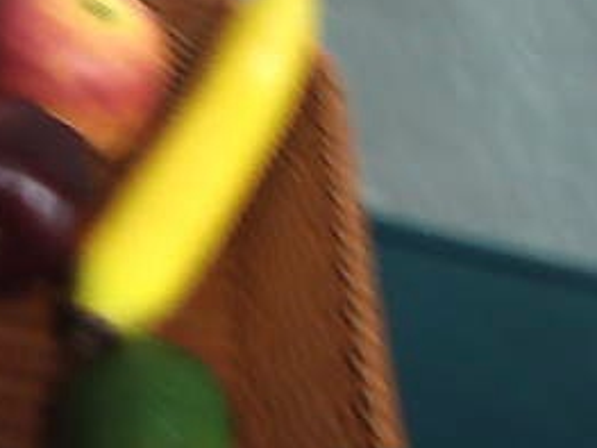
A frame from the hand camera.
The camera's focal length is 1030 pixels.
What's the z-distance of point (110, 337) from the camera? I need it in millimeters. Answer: About 346mm.
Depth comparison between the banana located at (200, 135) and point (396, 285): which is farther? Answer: Point (396, 285).
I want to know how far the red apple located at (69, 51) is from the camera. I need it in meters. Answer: About 0.371m.
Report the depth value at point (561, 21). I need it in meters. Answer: About 0.759m.
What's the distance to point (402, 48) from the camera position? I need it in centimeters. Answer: About 62.5cm.
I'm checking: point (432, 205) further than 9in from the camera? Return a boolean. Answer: True
